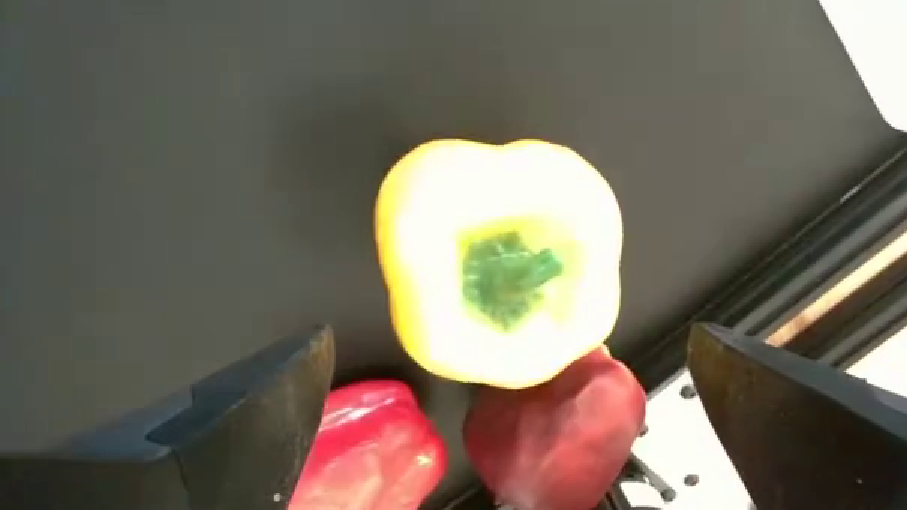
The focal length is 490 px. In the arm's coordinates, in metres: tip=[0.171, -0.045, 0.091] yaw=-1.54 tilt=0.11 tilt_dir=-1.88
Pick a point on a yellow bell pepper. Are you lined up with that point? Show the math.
Yellow bell pepper: pixel (502, 281)
Where the gripper would land: (508, 300)
Gap right in the image ~ -0.002 m
Gap up in the image ~ 0.005 m
Image right, in the arm's axes = (cos(yaw), sin(yaw)) = (cos(-1.54), sin(-1.54)) = (0.031, -1.000)
Image up, in the arm's axes = (-sin(yaw), cos(yaw)) = (1.000, 0.031)
Move = gap right * image right + gap up * image up = -0.002 * (0.031, -1.000) + 0.005 * (1.000, 0.031) = (0.005, 0.002) m
New position = tip + move = (0.171, -0.045) + (0.005, 0.002) = (0.176, -0.043) m
Distance to move = sqrt(0.005**2 + 0.002**2) = 0.005 m
Lined up (within 0.02 m)? 0.005 < 0.02, so yes
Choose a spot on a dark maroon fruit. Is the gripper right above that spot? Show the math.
Dark maroon fruit: pixel (553, 435)
Where the gripper would land: (508, 300)
Gap right in the image ~ 0.023 m
Gap up in the image ~ -0.071 m
Image right, in the arm's axes = (cos(yaw), sin(yaw)) = (cos(-1.54), sin(-1.54)) = (0.031, -1.000)
Image up, in the arm's axes = (-sin(yaw), cos(yaw)) = (1.000, 0.031)
Move = gap right * image right + gap up * image up = 0.023 * (0.031, -1.000) + (-0.071) * (1.000, 0.031) = (-0.070, -0.025) m
New position = tip + move = (0.171, -0.045) + (-0.070, -0.025) = (0.101, -0.070) m
Distance to move = sqrt((-0.070)**2 + (-0.025)**2) = 0.074 m
Lined up (within 0.02 m)? 0.074 >= 0.02, so no
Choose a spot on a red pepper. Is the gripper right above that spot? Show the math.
Red pepper: pixel (360, 465)
Where the gripper would land: (508, 300)
Gap right in the image ~ -0.052 m
Gap up in the image ~ -0.080 m
Image right, in the arm's axes = (cos(yaw), sin(yaw)) = (cos(-1.54), sin(-1.54)) = (0.031, -1.000)
Image up, in the arm's axes = (-sin(yaw), cos(yaw)) = (1.000, 0.031)
Move = gap right * image right + gap up * image up = -0.052 * (0.031, -1.000) + (-0.080) * (1.000, 0.031) = (-0.082, 0.050) m
New position = tip + move = (0.171, -0.045) + (-0.082, 0.050) = (0.089, 0.005) m
Distance to move = sqrt((-0.082)**2 + 0.050**2) = 0.096 m
Lined up (within 0.02 m)? 0.096 >= 0.02, so no
